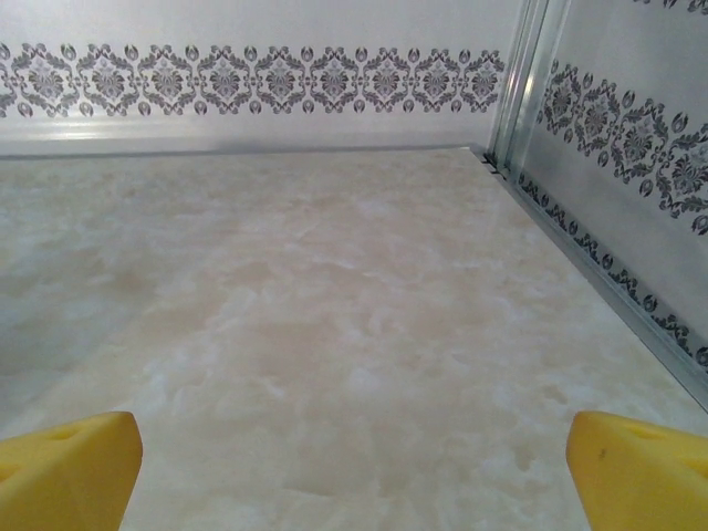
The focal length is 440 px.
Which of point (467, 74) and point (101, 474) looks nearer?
point (101, 474)

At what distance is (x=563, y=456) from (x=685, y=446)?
0.535 feet

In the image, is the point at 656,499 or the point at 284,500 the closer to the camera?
the point at 656,499

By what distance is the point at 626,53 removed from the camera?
37.7cm

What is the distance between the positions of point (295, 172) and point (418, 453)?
324mm

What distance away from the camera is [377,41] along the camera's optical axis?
471 millimetres

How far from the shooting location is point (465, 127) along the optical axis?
1.786 ft

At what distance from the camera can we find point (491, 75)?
51.2cm

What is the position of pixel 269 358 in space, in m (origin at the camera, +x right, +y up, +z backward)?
(-0.050, -0.053, -0.258)

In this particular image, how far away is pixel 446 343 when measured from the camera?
274 mm

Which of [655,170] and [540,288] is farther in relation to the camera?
[655,170]

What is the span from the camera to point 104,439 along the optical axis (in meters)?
0.08

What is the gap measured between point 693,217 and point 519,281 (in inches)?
5.48

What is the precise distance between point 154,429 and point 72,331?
0.10m

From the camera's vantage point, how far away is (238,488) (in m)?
0.20

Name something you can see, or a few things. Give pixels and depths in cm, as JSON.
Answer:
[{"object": "frame post", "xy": [520, 77], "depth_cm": 50.1}]

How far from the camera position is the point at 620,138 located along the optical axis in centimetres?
39.0

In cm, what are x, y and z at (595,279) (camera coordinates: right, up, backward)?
(20.5, -0.8, -36.7)
